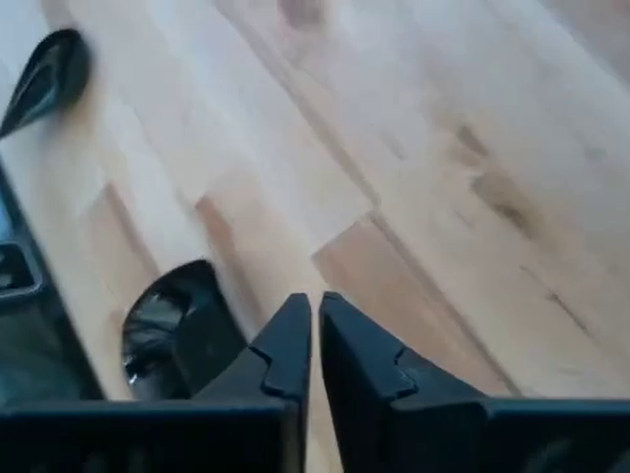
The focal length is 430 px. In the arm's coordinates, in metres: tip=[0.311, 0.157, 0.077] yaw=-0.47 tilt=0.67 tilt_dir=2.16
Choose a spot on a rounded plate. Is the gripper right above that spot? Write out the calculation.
Rounded plate: pixel (171, 339)
Spot straight below the gripper: (417, 273)
Offset right in the picture: about -0.117 m
Offset up in the picture: about -0.041 m
Picture right, in the arm's axes = (cos(yaw), sin(yaw)) = (cos(-0.47), sin(-0.47)) = (0.892, -0.453)
Picture up, in the arm's axes = (-sin(yaw), cos(yaw)) = (0.453, 0.892)
Move = offset right * picture right + offset up * picture up = -0.117 * (0.892, -0.453) + (-0.041) * (0.453, 0.892) = (-0.123, 0.016) m
New position = tip + move = (0.311, 0.157) + (-0.123, 0.016) = (0.188, 0.173) m
Distance to move = sqrt((-0.123)^2 + 0.016^2) = 0.124 m
Lined up (within 0.02 m)? 0.124 >= 0.02, so no
